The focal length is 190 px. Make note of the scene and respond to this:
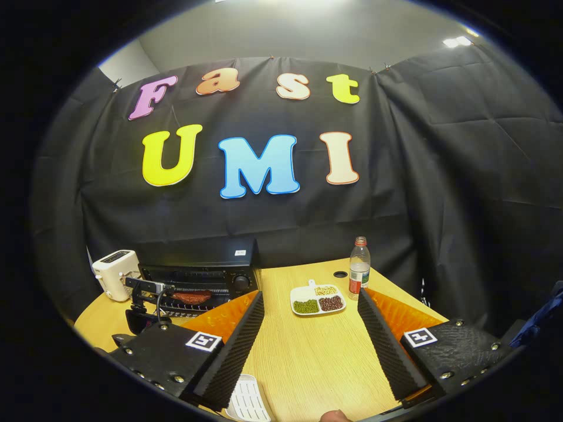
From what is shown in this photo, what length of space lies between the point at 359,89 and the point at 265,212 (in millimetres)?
876

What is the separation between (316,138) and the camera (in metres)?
0.733

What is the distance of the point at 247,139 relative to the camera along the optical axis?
70.4 centimetres

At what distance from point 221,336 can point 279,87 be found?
0.959m

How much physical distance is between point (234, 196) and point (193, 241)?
24.4 centimetres

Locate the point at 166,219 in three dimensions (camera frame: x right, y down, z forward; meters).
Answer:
(-0.489, 0.037, 0.692)

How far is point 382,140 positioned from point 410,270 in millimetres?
761

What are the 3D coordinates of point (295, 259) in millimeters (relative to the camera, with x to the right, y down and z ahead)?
(53, 228, 752)

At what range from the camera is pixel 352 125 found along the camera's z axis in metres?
0.748

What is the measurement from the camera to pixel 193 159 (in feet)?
2.256

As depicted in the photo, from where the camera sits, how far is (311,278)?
2.042 ft

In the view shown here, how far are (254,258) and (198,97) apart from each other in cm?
82.6

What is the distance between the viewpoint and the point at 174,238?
699 millimetres

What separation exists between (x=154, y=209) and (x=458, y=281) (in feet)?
4.420

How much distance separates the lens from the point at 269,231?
73.6 cm

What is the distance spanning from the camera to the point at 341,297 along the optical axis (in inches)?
17.97

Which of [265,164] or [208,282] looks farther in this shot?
[265,164]

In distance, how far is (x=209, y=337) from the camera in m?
0.069

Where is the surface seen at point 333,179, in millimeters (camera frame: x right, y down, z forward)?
(211, -147, 745)

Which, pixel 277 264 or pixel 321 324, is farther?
pixel 277 264

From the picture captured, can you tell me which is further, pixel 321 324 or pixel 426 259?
pixel 426 259
